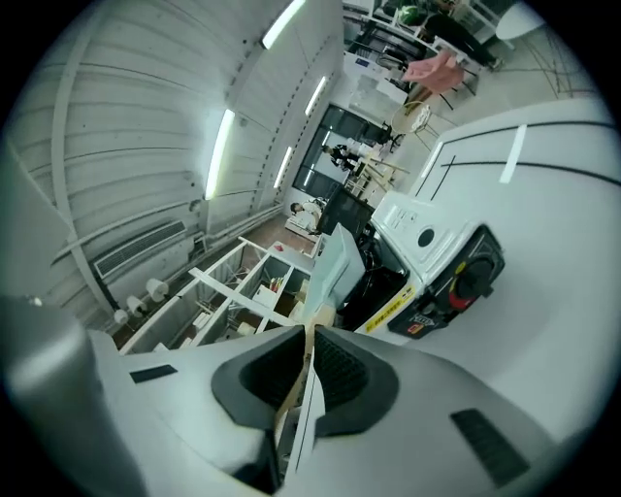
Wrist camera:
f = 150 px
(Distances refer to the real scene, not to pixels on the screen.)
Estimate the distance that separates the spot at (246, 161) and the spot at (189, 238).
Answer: ~190.4 centimeters
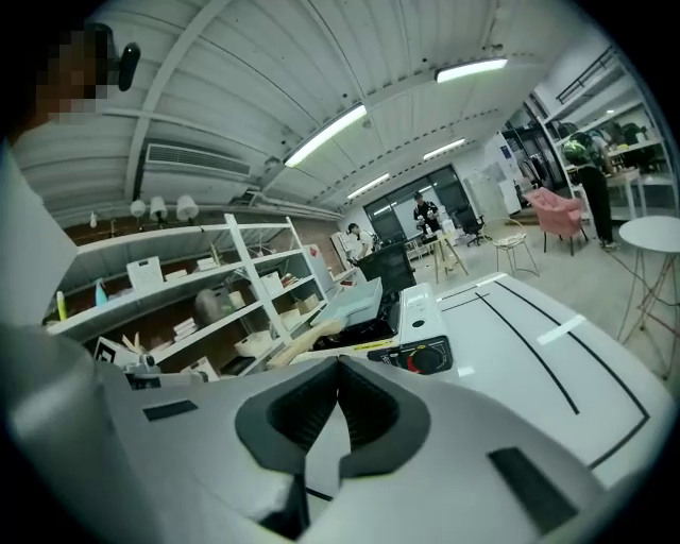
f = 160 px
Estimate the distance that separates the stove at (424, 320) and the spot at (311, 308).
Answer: ~185.2 centimeters
